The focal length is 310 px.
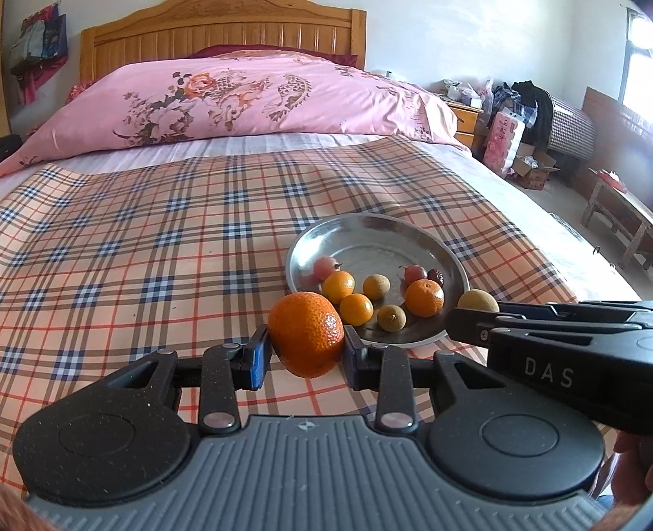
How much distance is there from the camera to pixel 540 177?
1933 mm

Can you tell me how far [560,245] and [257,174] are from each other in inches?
25.56

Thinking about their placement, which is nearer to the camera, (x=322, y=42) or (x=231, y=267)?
(x=231, y=267)

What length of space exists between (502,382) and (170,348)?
27.4cm

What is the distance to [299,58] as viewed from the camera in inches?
47.24

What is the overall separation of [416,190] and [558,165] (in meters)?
2.845

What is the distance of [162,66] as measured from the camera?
749 mm

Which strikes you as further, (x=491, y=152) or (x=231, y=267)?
(x=491, y=152)

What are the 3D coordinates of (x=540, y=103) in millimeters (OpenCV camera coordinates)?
(1938, -1300, 1744)

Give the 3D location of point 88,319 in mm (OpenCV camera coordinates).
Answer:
(-252, 69, 273)

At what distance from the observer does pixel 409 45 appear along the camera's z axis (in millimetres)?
1760

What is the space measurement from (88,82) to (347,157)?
1.843 meters

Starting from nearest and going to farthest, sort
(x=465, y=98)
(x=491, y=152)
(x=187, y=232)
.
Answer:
(x=187, y=232) → (x=465, y=98) → (x=491, y=152)

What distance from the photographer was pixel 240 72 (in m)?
0.803

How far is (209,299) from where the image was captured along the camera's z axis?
314mm

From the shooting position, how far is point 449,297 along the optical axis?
12.53 inches

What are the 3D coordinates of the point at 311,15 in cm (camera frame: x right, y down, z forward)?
(0.7, -158.7, 151.6)

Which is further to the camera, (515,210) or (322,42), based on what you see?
(322,42)

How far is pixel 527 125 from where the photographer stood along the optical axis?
5.988ft

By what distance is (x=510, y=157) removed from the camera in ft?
6.352

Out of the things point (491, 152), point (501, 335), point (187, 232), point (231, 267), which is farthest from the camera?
point (491, 152)

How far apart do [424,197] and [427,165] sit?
145 mm

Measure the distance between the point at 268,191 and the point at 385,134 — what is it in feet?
1.938
